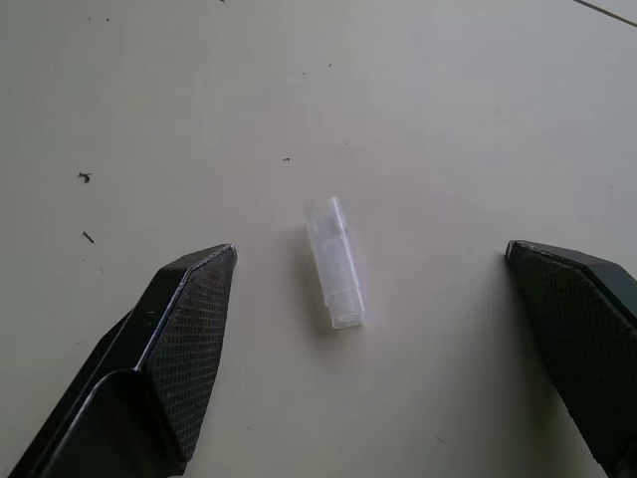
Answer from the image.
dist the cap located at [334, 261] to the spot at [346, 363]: 25 mm.
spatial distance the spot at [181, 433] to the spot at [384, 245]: 65 mm.
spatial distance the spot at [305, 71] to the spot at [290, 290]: 81 mm.
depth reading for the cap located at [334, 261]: 98 mm.
